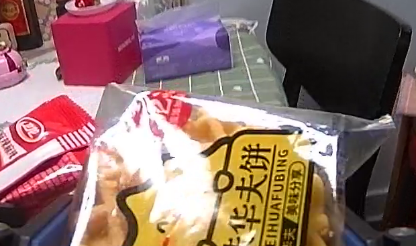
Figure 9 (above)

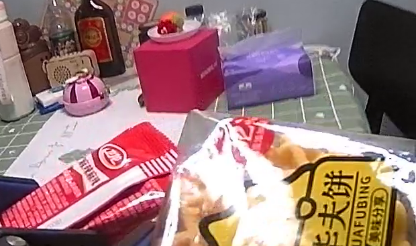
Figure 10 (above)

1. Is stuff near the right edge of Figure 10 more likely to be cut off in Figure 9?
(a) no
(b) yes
(a)
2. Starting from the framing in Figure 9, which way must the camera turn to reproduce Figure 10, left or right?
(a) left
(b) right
(a)
